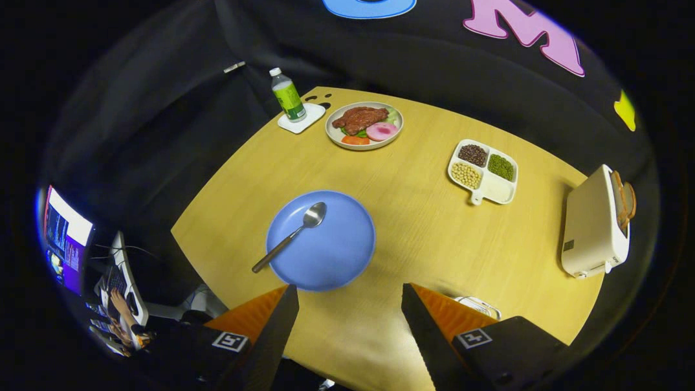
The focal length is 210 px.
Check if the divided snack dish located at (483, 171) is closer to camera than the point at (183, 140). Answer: yes
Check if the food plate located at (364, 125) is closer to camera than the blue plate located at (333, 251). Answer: no
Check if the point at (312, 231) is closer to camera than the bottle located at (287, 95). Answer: yes
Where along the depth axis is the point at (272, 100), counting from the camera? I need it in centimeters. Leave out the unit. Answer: 92.0
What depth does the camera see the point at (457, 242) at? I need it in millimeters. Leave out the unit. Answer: 325
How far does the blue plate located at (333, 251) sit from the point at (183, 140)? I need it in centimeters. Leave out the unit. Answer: 85.7
